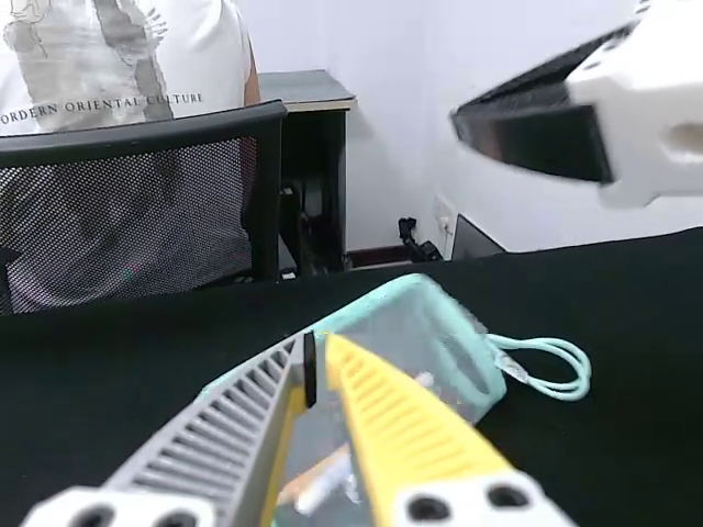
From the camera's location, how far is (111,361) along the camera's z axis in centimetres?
43.9

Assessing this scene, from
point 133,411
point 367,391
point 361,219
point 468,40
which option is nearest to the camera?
point 367,391

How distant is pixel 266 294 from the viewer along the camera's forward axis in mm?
529

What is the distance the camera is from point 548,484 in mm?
336

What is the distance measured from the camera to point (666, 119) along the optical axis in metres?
0.120

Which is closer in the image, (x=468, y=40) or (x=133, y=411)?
(x=133, y=411)

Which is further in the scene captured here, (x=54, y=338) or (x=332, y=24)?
(x=332, y=24)

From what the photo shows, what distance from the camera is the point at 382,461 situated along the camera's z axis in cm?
8.4

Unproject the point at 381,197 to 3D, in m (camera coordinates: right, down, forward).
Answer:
(0.164, -0.236, 1.951)

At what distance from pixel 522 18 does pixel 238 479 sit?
135.0cm

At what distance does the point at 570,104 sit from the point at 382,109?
1.717m

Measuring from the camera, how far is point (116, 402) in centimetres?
39.9

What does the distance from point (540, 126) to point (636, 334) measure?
0.403m

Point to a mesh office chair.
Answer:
[143,187]

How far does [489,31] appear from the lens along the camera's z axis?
133.5 centimetres

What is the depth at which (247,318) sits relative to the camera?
49.2 cm

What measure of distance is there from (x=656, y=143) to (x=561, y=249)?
52.1 centimetres

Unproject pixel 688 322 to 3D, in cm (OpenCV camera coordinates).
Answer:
(34.1, 6.3, 48.9)
